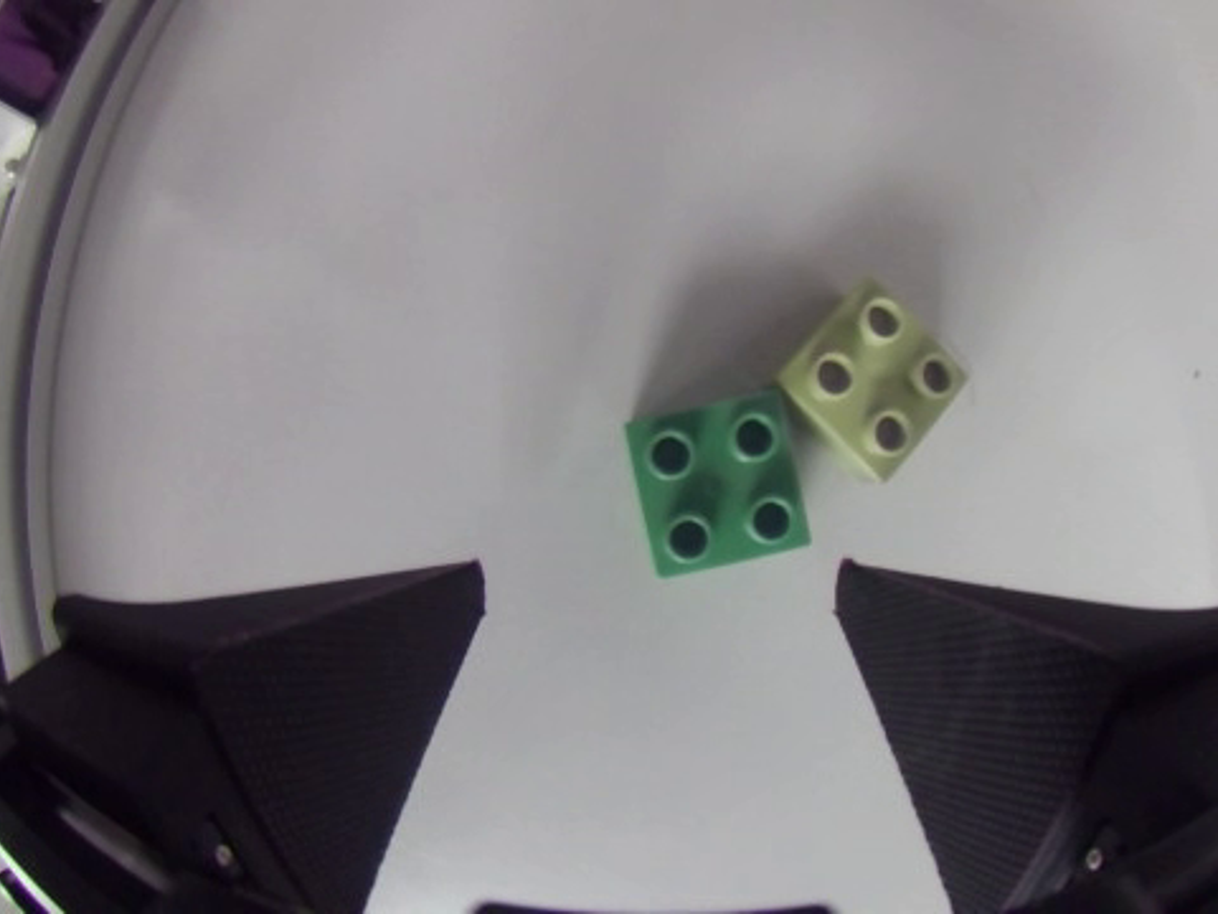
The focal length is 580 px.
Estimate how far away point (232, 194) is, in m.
0.13
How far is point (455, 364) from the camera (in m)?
0.13
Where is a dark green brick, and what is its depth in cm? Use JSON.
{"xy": [716, 470], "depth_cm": 11.0}
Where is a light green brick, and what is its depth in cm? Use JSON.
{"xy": [874, 379], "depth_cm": 11.1}
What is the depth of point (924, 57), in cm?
13.6
